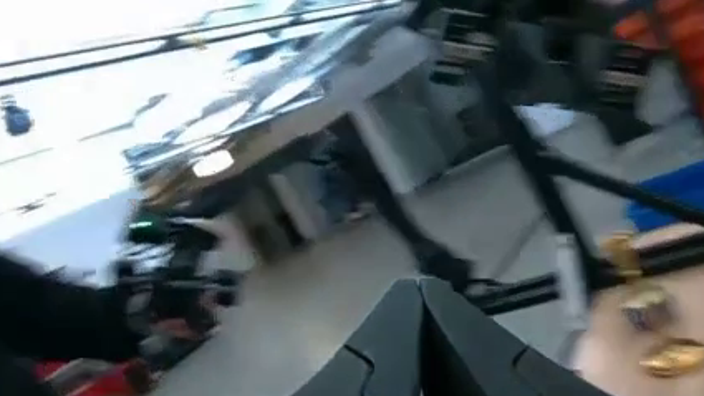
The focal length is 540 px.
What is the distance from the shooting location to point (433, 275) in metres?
0.983

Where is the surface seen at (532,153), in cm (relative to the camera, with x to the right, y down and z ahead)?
(28.0, -6.9, 81.9)

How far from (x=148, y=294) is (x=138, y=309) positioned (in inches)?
1.21

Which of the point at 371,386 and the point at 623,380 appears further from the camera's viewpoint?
the point at 623,380

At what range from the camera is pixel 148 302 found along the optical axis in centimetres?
85.7

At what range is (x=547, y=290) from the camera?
0.914 metres

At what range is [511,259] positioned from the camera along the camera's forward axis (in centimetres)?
368.5

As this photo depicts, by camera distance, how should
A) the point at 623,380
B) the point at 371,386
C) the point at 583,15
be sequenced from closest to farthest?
the point at 371,386 < the point at 583,15 < the point at 623,380

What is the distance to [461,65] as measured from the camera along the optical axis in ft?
1.392

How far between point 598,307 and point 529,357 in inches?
32.34

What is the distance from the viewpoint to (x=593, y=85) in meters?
0.387

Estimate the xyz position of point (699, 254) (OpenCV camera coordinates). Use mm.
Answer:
(497, 80, 744)

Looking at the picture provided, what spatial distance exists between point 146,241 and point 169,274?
0.077m

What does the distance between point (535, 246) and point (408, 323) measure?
3.836 meters

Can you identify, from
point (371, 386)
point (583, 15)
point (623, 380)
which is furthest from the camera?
point (623, 380)

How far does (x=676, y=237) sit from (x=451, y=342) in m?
0.903

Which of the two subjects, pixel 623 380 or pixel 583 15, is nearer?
pixel 583 15

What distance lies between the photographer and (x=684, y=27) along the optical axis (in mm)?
2449

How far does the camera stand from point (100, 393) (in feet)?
17.480

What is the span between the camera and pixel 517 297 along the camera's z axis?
94.7cm

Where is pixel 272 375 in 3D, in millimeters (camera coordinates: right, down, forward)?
(-615, 1382, 4137)

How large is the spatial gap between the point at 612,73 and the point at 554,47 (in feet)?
0.167
